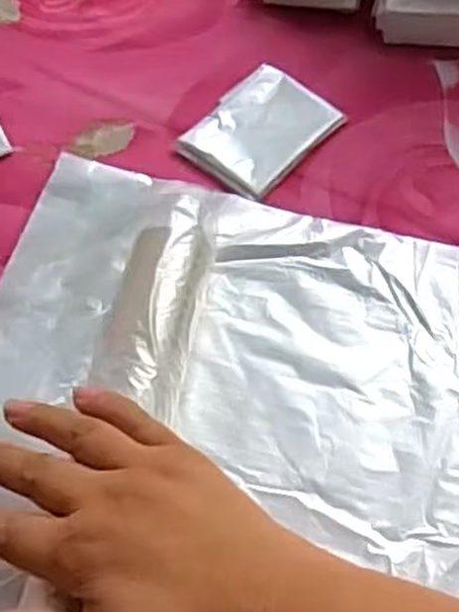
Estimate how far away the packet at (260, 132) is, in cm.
47.1
